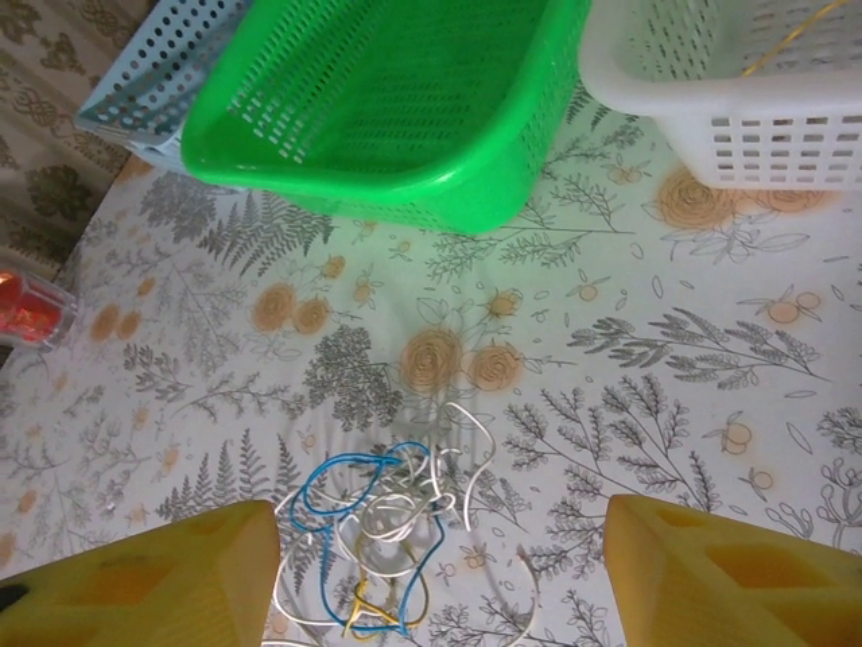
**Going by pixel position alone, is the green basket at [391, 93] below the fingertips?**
no

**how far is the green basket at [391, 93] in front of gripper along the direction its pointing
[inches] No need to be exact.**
16

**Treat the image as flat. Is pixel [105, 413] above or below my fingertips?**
above

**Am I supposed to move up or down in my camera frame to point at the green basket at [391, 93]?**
up

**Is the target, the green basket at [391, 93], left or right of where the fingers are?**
left

